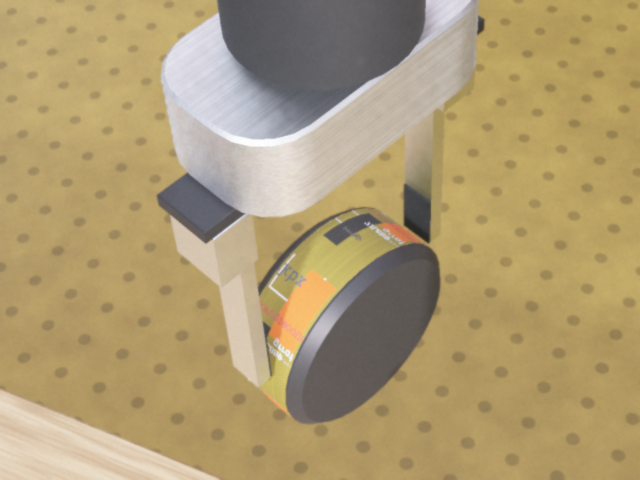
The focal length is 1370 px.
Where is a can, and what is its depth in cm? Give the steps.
Position in the image: (344, 312)
Endpoints: (271, 398), (405, 229)
Size in the image = sqrt((405 - 271)^2 + (398 - 229)^2) = 216 px
Physical size: about 8.2 cm
Depth = focal length * physical size / size in the image = 1370 * 8.2 / 216 = 52.0 cm
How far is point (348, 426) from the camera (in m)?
1.543
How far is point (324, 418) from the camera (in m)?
0.539
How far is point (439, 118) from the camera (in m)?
0.492
